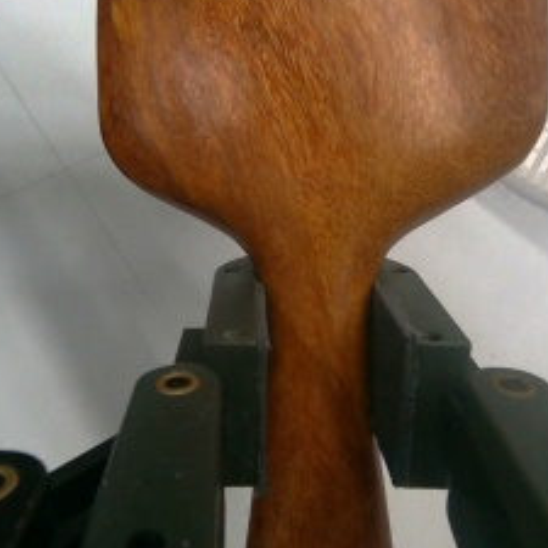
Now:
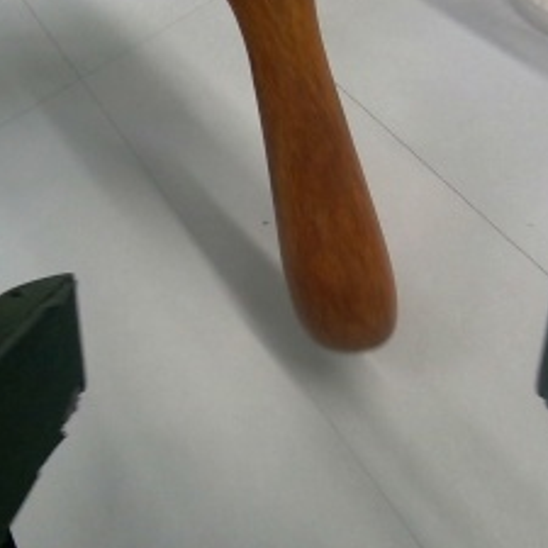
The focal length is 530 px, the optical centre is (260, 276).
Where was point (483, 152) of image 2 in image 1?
[449, 283]
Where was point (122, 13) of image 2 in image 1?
hidden
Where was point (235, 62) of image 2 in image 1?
hidden
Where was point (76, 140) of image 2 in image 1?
[57, 231]
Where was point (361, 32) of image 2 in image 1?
hidden
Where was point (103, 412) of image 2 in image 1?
hidden
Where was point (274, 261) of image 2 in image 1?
hidden
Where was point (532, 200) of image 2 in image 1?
[492, 333]
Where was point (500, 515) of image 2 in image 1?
out of view
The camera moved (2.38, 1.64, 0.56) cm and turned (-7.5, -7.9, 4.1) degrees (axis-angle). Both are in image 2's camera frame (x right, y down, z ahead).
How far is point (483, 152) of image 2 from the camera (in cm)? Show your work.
In image 1: (449, 283)
Lens distortion: small
Without the rotation = (449, 283) rotated by (7.5, 7.9, -4.1) degrees = (536, 194)
Parallax in x = 536 - 483 = 53 px
Pixels from centre = 536 - 260 = 276 px
Depth = (focal length · move right - pixels from centre · move ahead) / parallax = (530 · 2.38 - 276 · 0.56) / 53 = (1261.4 - 154.56) / 53 = 1106.84 / 53 = 20.9 cm
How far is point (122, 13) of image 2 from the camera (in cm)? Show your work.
In image 1: hidden, so can't triangulate
Depth ≈ 28.6 cm
